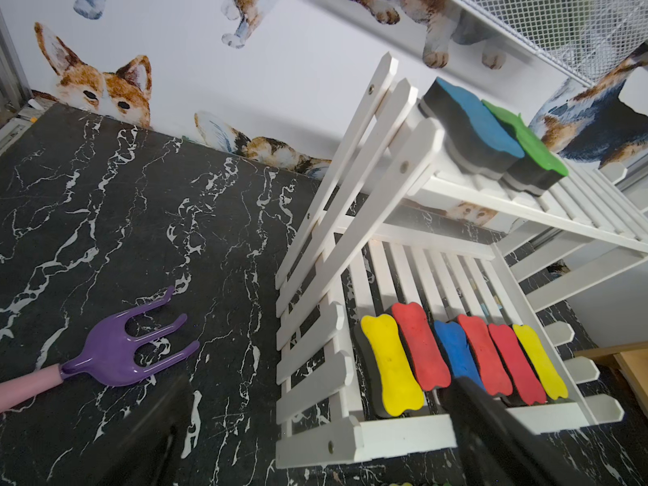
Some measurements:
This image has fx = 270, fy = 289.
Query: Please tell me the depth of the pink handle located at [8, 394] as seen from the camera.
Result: 8.7 in
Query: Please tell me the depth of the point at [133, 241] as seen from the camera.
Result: 13.6 in
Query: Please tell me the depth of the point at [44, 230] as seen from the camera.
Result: 12.3 in
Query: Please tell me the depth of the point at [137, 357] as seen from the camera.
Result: 11.1 in
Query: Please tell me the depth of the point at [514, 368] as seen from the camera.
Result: 10.7 in
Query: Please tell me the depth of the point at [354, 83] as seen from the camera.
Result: 17.8 in
